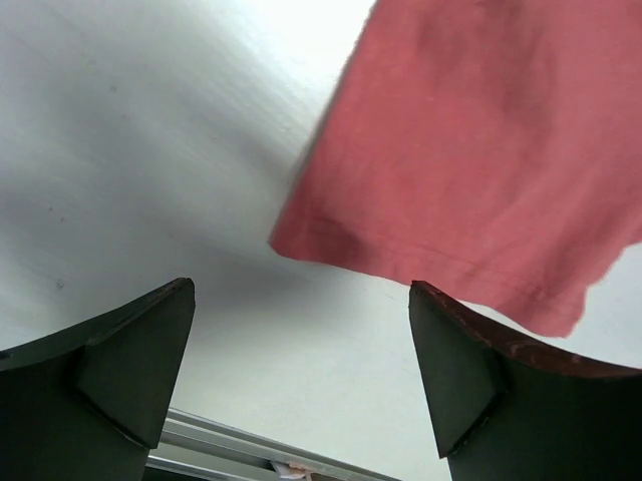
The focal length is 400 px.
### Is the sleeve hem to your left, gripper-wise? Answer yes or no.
no

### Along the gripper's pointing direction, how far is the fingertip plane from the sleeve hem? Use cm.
approx. 3.2 centimetres

